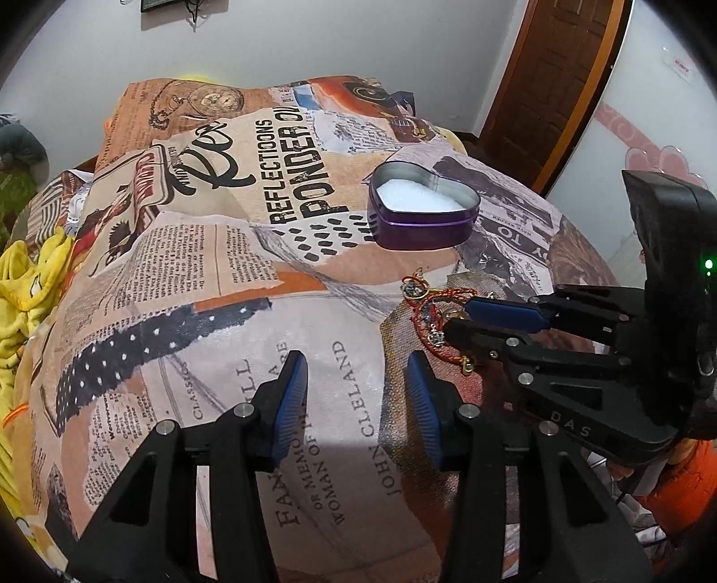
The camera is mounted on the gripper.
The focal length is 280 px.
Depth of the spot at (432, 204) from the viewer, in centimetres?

22.1

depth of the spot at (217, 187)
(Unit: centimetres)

23.3

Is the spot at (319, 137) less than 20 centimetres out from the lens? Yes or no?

no

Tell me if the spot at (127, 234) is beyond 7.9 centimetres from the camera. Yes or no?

yes

